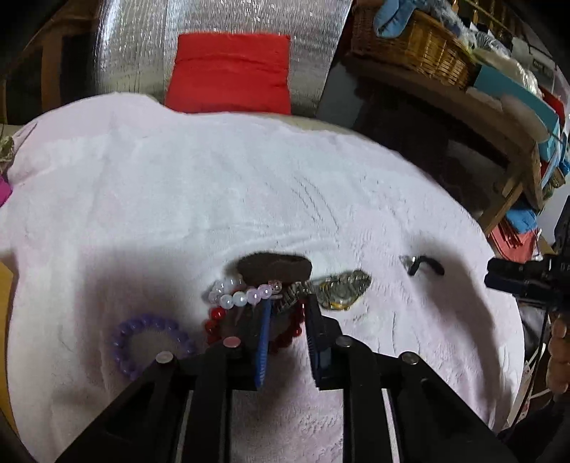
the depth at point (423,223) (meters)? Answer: 0.268m
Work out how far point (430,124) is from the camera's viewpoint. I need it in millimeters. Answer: 634mm
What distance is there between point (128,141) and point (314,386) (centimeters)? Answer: 40.9cm
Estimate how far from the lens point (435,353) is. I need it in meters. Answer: 0.137m
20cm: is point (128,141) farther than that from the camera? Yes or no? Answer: Yes
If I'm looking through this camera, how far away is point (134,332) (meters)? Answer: 0.107m
